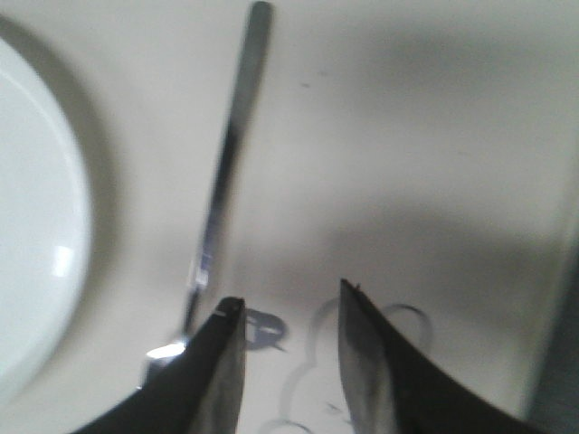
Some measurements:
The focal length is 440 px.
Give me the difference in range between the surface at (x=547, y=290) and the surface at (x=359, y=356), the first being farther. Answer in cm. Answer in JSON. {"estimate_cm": 9.1}
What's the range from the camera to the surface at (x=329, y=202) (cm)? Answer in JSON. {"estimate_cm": 18.2}
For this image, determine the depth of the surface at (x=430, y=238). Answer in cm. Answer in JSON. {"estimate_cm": 18.1}
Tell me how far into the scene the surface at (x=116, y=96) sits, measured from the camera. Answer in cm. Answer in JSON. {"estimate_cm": 18.1}
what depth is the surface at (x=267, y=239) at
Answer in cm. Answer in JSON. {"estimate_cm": 18.3}
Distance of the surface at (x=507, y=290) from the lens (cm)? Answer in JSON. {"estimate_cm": 18.1}
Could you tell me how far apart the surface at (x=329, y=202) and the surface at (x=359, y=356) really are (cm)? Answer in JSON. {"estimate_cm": 9.6}
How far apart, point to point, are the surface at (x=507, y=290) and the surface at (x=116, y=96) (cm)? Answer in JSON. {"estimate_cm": 17.6}
